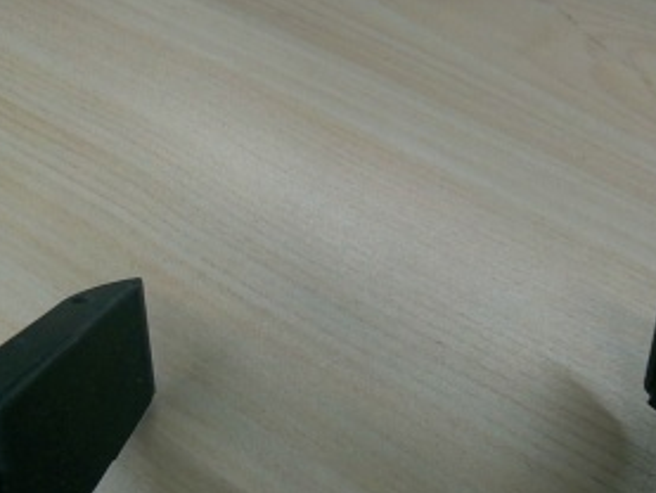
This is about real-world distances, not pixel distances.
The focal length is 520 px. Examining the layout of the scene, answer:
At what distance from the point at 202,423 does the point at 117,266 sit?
0.054 m

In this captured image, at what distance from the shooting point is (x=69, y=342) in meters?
0.076

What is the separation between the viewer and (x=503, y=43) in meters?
0.205

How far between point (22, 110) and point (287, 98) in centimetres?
9.2

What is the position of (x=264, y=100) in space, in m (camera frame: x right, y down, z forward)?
(-0.023, -0.052, 0.187)

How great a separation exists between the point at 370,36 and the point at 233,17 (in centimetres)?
5.5

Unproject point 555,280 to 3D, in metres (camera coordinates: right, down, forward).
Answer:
(0.070, 0.011, 0.155)

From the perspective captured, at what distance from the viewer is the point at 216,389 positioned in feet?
0.453

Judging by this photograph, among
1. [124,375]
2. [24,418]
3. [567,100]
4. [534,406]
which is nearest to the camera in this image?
[24,418]

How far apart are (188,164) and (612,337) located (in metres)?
0.143

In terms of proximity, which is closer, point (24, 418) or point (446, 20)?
point (24, 418)

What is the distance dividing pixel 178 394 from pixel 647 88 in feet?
0.657

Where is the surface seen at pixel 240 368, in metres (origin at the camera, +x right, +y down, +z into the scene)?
(-0.024, 0.033, 0.141)

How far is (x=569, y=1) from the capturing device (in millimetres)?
220

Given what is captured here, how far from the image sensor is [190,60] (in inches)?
7.74

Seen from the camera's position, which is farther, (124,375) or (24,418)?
(124,375)

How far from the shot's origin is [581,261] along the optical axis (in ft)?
0.519

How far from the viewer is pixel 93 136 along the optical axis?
178mm

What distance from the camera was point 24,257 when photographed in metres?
0.156

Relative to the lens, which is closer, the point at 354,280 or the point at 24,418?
the point at 24,418

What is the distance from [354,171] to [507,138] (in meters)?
0.057

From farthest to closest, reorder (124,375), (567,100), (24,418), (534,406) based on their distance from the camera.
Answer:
(567,100)
(534,406)
(124,375)
(24,418)

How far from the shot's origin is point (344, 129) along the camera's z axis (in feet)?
0.596
